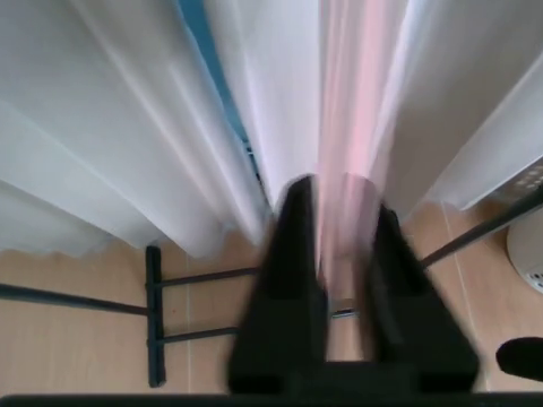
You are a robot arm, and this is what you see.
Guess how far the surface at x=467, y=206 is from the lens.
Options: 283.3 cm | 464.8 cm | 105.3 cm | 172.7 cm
105.3 cm
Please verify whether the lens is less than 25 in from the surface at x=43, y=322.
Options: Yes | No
No
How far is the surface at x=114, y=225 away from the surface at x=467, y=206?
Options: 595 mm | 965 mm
965 mm
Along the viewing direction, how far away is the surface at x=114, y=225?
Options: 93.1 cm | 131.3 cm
93.1 cm
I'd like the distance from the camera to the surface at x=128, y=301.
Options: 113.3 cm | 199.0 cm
113.3 cm
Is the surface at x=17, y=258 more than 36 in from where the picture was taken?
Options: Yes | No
Yes
